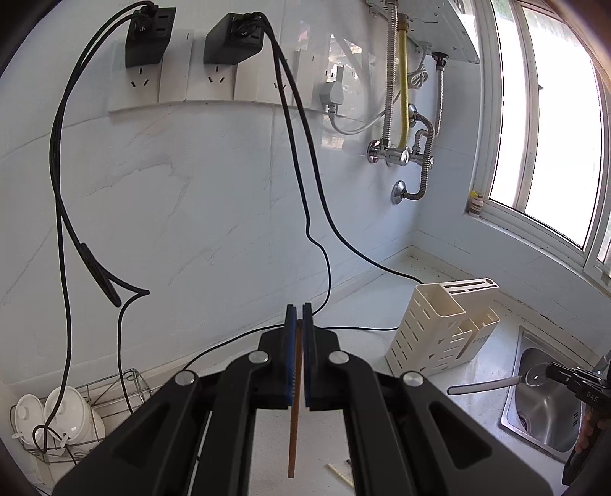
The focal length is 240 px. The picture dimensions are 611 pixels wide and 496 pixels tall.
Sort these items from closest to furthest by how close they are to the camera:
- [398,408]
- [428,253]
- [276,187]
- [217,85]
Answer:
[398,408], [217,85], [276,187], [428,253]

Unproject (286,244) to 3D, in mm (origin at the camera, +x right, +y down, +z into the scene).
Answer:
(-25, -19, 382)

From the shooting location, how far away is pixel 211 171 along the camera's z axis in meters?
0.25

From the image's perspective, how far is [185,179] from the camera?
0.23m

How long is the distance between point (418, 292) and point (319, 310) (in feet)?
0.82

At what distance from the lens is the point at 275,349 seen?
88 millimetres

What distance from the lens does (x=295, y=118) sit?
11.23 inches

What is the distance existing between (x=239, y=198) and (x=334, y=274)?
0.30 metres

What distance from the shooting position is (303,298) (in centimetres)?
47.7

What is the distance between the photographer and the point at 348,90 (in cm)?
30.3

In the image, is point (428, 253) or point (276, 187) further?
point (428, 253)

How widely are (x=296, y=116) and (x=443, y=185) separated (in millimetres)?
580

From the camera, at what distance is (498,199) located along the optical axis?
565 mm

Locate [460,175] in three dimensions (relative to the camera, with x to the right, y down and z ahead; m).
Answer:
(0.493, -0.251, 0.578)

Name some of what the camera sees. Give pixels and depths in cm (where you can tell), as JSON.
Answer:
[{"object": "wall", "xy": [199, 213], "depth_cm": 26.3}, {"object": "big window", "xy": [550, 126]}, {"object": "wire rack", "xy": [93, 402]}, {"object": "yellow hose", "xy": [402, 84], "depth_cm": 32.8}]

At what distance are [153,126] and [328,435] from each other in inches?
17.75

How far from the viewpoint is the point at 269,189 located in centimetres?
31.5

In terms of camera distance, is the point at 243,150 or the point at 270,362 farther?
the point at 243,150
